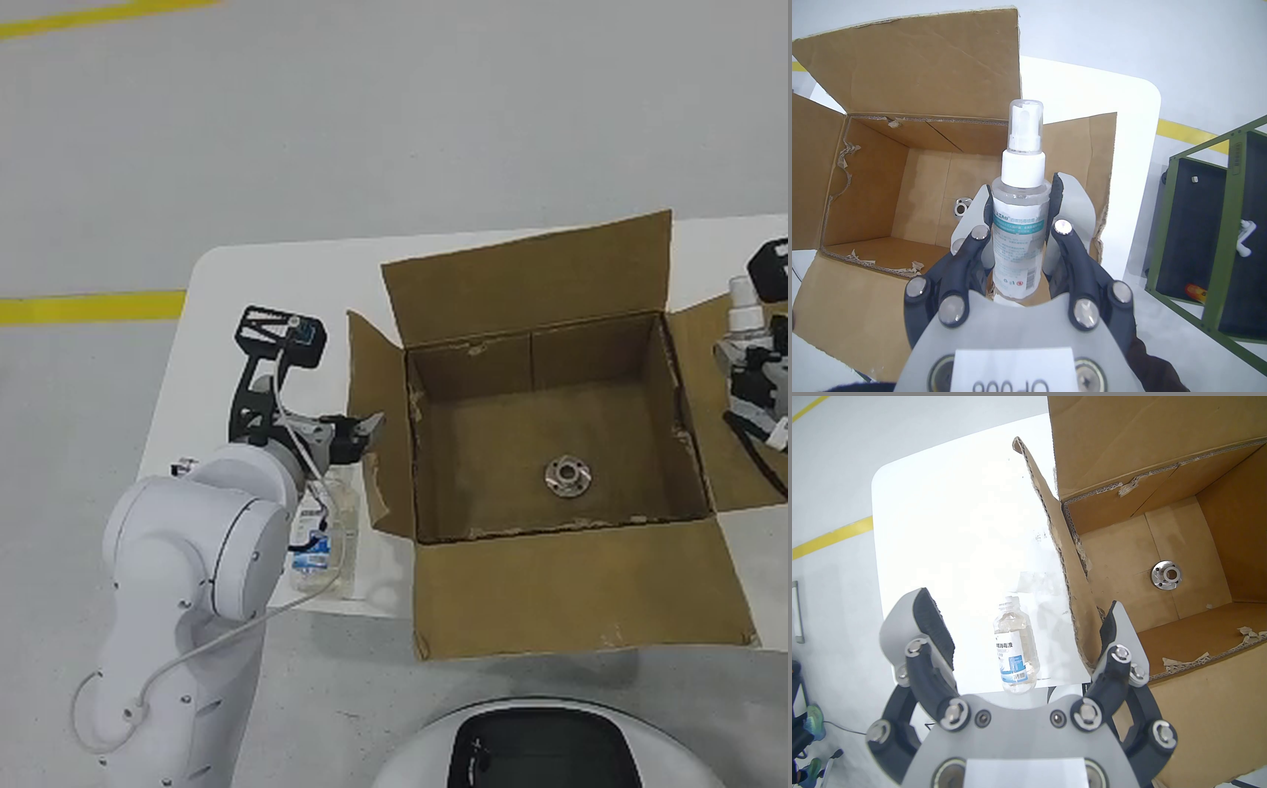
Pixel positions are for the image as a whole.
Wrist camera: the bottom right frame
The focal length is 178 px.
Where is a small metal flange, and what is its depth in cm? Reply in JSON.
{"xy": [1167, 574], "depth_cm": 32.5}
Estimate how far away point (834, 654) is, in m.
1.171
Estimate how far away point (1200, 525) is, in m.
0.323
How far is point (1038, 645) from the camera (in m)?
0.372
